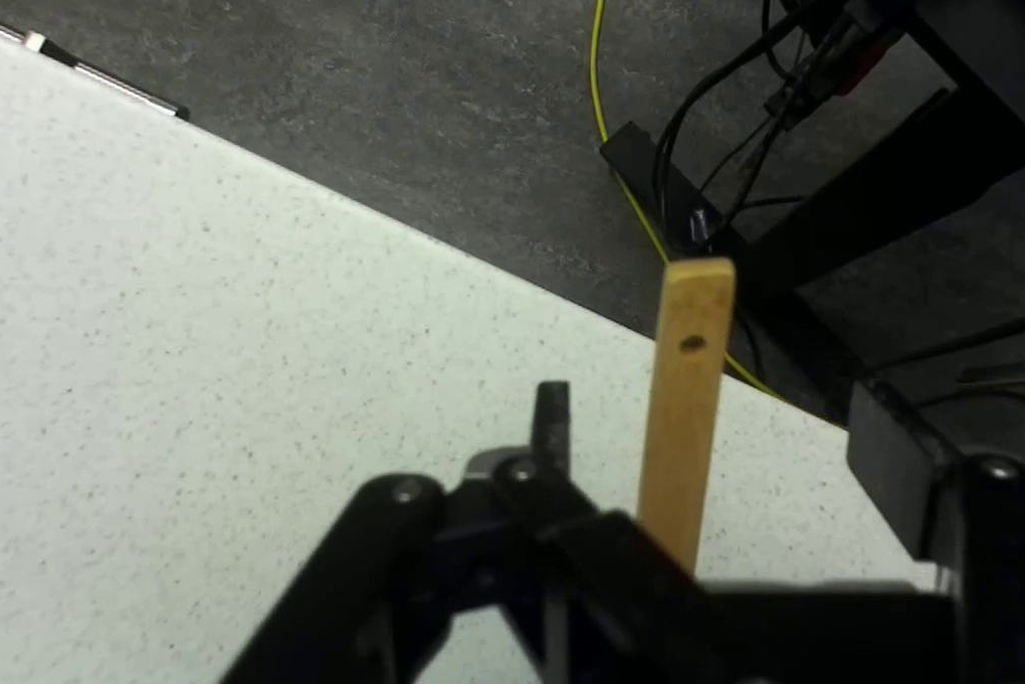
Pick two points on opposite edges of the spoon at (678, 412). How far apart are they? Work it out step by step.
Actual size ≈ 1.3 cm
Edge pixels: (647, 408), (717, 417)
Size in the image = √((717 − 647)² + (417 − 408)²) = 71 px
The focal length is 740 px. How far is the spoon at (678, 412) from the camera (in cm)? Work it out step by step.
Depth = focal length × actual size ÷ size in the image = 740 × 1.3 ÷ 71 = 13.5 cm
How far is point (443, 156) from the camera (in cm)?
117.9
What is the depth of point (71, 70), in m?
0.311
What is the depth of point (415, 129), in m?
1.184
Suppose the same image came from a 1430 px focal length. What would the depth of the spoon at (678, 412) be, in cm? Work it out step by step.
Depth = focal length × actual size ÷ size in the image = 1430 × 1.3 ÷ 71 = 26.2 cm
